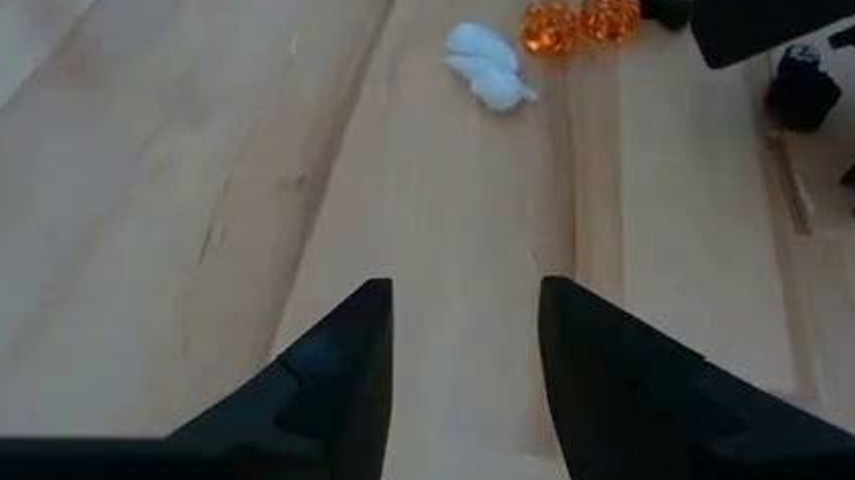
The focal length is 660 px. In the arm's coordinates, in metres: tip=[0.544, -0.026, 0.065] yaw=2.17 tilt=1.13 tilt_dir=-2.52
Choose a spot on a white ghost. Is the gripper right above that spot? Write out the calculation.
White ghost: at (482, 61)
Spot straight below the gripper: (456, 455)
Error right in the picture ~ 0.016 m
Error up in the picture ~ 0.135 m
Picture right, in the arm's axes = (cos(yaw), sin(yaw)) = (cos(2.17), sin(2.17)) = (-0.564, 0.826)
Picture up, in the arm's axes = (-sin(yaw), cos(yaw)) = (-0.826, -0.564)
Move = error right * picture right + error up * picture up = 0.016 * (-0.564, 0.826) + 0.135 * (-0.826, -0.564) = (-0.121, -0.063) m
Target = tip + move = (0.544, -0.026) + (-0.121, -0.063) = (0.423, -0.089) m
Distance to move = sqrt((-0.121)**2 + (-0.063)**2) = 0.136 m
Lined up (within 0.02 m)? 0.136 >= 0.02, so no
